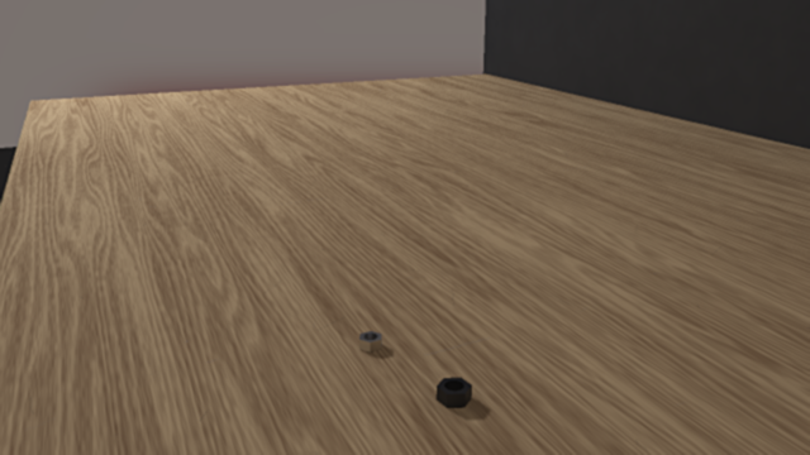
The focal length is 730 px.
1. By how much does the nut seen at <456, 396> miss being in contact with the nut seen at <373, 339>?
2 inches
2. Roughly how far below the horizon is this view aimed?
19 degrees
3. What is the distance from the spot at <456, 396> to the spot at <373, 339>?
3 inches
